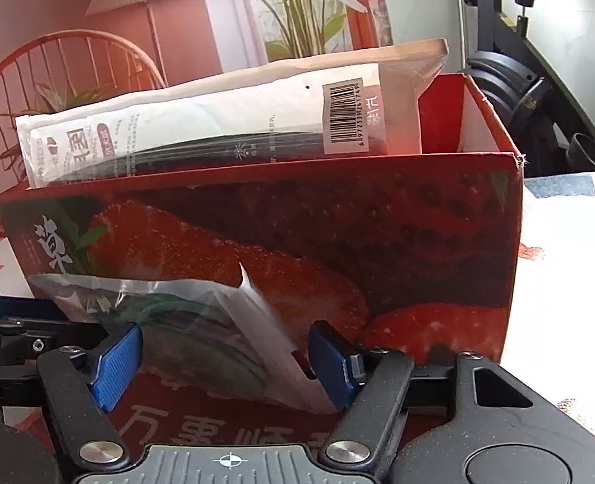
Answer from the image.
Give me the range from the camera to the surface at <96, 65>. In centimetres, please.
Roughly 67.4 cm.
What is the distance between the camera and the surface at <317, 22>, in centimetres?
Looks like 77.1 cm.
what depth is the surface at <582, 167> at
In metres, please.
That's 0.544 m.
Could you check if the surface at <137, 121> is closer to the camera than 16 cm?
no
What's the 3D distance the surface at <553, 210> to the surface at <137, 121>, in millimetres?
approx 362 mm
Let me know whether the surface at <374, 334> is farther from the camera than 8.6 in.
no
